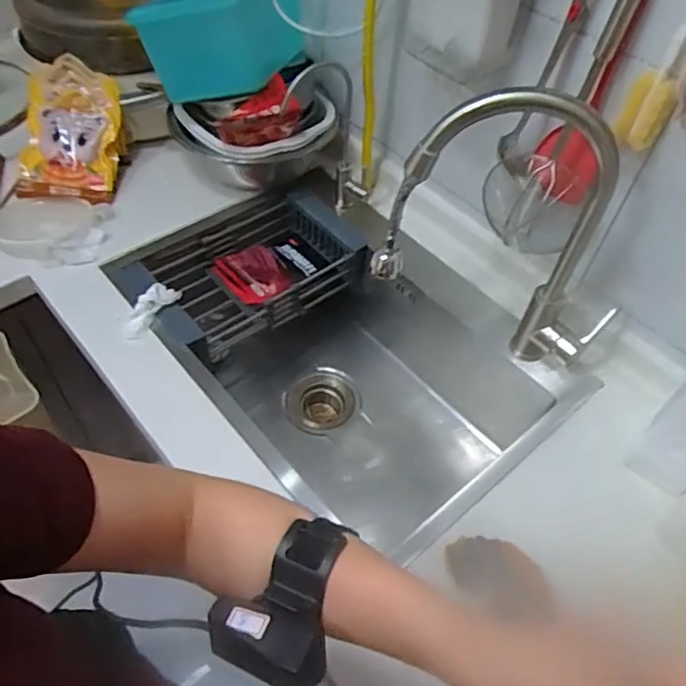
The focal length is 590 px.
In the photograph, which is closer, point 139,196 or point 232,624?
point 232,624

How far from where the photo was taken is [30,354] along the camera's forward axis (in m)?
0.967

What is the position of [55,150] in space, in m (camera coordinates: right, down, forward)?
(-0.475, -0.318, 0.986)

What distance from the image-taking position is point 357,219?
105.3 centimetres

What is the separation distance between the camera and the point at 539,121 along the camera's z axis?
2.457 feet

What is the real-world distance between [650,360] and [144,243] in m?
0.784

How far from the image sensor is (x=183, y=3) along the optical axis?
2.688 feet

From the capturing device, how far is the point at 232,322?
0.957m

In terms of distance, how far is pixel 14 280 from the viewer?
89.0cm

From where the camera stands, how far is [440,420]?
1.022 meters

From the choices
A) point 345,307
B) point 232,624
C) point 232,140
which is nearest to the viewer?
point 232,624

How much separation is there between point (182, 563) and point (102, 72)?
2.950 feet

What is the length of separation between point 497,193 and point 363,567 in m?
0.631

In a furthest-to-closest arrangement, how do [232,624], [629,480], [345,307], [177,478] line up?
[345,307], [629,480], [177,478], [232,624]

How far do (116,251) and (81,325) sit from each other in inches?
6.32

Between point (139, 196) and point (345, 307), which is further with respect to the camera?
point (345, 307)

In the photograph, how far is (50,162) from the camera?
0.982 meters

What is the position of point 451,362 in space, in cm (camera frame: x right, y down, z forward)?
(18.7, 3.3, 102.5)

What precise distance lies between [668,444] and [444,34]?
584mm

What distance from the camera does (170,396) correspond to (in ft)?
2.657

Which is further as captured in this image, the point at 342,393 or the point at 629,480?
the point at 342,393

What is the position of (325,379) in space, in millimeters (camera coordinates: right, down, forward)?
(-31, 64, 1048)

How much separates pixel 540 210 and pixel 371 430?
1.470 ft
